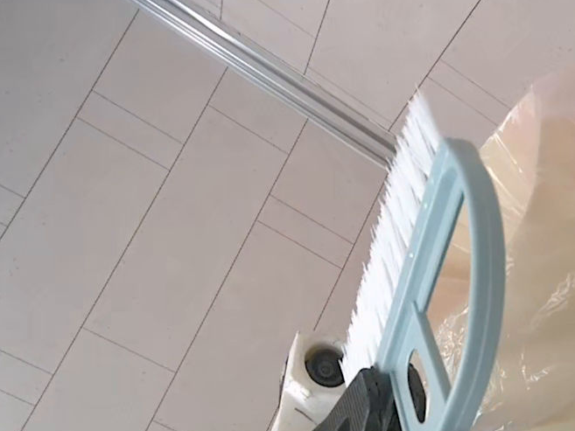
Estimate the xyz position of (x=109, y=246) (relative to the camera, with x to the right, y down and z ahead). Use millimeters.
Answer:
(-204, 44, 785)

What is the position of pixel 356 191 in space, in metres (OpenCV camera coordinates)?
(0.103, -0.027, 0.848)

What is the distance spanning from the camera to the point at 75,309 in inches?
30.00

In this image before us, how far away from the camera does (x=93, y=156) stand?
2.657 ft

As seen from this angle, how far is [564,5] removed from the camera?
52.0 centimetres

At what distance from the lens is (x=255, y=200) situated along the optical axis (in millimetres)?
824

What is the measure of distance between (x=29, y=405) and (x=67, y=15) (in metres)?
0.445

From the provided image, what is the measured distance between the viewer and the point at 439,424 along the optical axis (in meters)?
0.126

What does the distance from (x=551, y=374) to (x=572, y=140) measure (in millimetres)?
150

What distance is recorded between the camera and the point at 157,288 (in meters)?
0.779

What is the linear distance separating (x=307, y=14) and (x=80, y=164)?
32.2 centimetres

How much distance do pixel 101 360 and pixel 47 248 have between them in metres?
0.138

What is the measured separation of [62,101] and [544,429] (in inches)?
26.51

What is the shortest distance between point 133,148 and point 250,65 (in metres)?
0.181

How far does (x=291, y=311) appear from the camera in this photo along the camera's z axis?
79.4cm

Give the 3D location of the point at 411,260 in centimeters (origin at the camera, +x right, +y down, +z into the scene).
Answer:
(3.4, 1.2, 15.7)

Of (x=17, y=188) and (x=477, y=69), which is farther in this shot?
(x=17, y=188)

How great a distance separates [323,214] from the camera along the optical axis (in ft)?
2.733

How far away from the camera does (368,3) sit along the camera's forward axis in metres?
0.666
